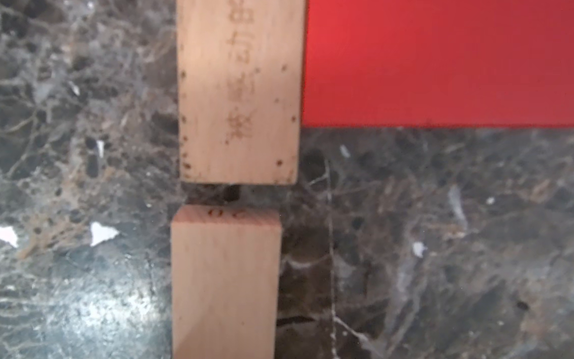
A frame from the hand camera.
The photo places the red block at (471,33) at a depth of 7.2 centimeters.
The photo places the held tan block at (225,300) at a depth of 7.7 centimeters.
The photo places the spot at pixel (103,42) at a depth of 7.5 centimeters.
